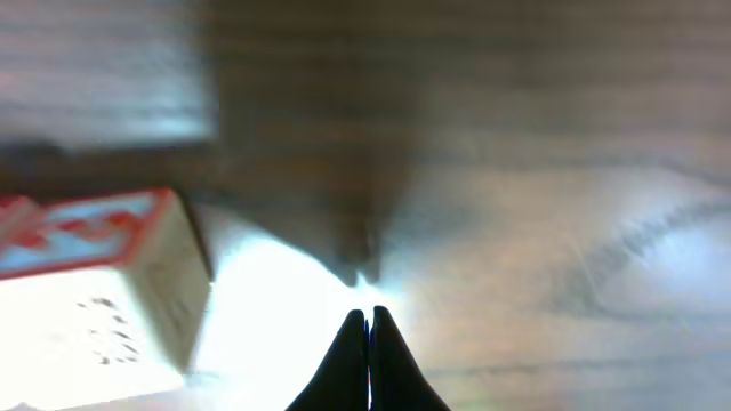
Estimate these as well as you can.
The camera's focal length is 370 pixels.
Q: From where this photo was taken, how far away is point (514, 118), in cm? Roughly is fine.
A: About 9 centimeters.
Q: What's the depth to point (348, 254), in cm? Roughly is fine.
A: About 10 centimeters.
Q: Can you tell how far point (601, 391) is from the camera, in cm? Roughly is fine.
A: About 14 centimeters.
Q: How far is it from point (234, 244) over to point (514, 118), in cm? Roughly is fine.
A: About 8 centimeters.
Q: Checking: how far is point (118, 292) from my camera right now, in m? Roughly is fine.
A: About 0.06 meters.
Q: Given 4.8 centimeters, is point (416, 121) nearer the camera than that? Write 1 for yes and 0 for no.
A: 0
